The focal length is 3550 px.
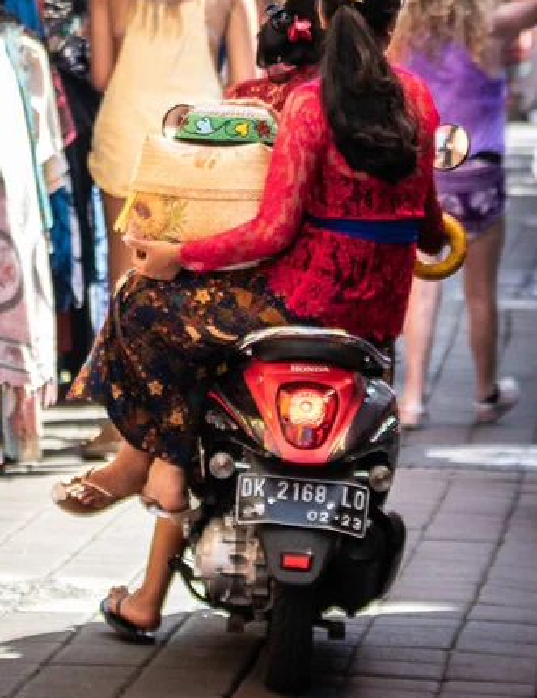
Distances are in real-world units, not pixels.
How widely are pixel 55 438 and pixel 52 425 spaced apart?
17.8 inches

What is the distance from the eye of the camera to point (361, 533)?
8.81 m

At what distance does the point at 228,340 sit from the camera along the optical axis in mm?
9044

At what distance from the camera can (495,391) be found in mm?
15847

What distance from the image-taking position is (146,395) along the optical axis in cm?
938

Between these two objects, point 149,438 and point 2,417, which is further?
point 2,417

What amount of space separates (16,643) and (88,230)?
16.4ft

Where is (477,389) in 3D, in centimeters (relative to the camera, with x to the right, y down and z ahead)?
(94, 18, 1593)

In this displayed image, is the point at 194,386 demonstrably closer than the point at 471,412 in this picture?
Yes

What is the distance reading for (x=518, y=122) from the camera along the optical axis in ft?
146

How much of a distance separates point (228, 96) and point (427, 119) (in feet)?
3.19

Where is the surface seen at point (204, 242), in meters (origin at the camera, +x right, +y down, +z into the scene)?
(-0.16, -0.27, 8.89)

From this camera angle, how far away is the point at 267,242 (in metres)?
8.82

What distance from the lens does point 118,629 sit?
986cm

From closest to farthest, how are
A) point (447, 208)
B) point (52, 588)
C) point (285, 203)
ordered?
point (285, 203) < point (52, 588) < point (447, 208)

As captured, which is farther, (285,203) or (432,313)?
(432,313)

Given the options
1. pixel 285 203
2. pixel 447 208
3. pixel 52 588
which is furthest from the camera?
pixel 447 208

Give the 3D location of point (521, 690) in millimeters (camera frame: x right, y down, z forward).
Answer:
(664, 895, 9320)

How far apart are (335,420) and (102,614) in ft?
4.79

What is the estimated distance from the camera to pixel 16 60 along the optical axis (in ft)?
42.1

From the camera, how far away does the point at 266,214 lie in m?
8.79

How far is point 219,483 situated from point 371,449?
0.46 m

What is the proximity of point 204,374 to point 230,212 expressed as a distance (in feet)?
1.87
